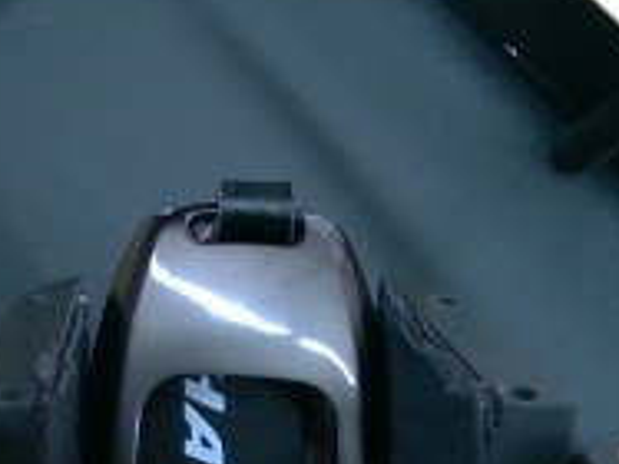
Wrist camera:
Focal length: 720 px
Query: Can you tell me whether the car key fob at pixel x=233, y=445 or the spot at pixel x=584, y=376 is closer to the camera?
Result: car key fob at pixel x=233, y=445
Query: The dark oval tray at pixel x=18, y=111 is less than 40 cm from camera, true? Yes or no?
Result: yes
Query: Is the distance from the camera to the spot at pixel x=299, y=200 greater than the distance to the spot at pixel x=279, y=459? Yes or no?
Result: yes
